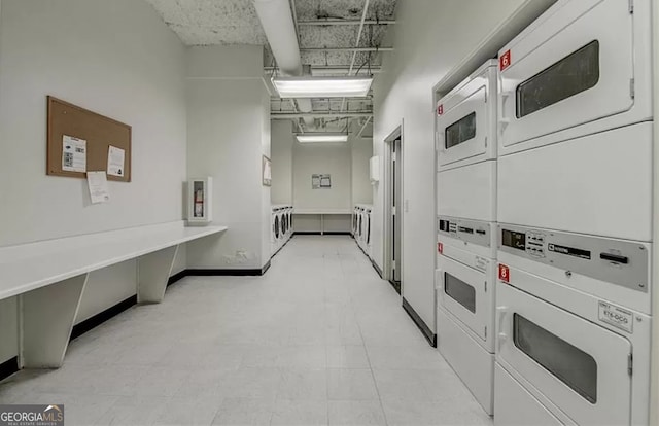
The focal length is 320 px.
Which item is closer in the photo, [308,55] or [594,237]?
[594,237]

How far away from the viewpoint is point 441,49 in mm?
2385

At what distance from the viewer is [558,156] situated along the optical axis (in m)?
1.21

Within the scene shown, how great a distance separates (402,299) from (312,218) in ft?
23.0

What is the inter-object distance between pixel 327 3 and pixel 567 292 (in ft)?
12.5

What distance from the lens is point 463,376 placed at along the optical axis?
6.59 feet

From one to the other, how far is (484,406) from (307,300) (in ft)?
7.43

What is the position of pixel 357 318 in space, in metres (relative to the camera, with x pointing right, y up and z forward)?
(0.28, -1.06, 3.19)

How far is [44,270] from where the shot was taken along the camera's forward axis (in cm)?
183

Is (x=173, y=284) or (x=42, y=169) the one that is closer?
(x=42, y=169)

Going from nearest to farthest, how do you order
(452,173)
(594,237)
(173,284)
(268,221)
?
(594,237) → (452,173) → (173,284) → (268,221)

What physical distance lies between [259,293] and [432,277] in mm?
2325

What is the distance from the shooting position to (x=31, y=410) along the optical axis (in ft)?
5.89

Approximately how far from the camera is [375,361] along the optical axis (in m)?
2.32

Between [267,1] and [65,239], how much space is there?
2.61m

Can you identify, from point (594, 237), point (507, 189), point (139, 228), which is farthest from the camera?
point (139, 228)

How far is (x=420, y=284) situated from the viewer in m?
2.91

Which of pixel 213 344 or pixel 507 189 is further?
pixel 213 344

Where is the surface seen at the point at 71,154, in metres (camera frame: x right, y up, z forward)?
(-2.09, 0.47, 2.57)

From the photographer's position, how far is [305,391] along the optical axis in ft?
6.41

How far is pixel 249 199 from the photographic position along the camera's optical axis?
16.0 ft

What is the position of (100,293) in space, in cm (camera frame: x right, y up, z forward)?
(-220, -78, 305)

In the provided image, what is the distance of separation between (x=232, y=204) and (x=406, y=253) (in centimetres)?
279
